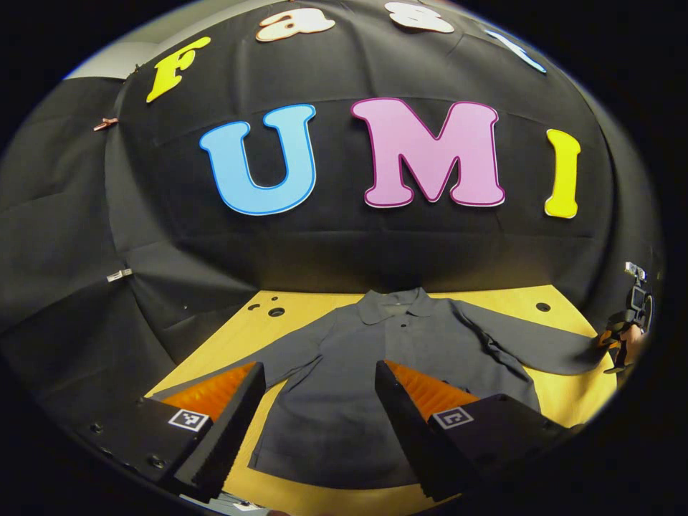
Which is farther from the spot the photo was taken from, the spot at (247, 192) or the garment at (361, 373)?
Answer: spot at (247, 192)
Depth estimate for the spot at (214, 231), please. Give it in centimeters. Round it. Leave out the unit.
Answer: 64
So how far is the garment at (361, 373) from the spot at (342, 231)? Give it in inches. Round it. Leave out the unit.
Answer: 15
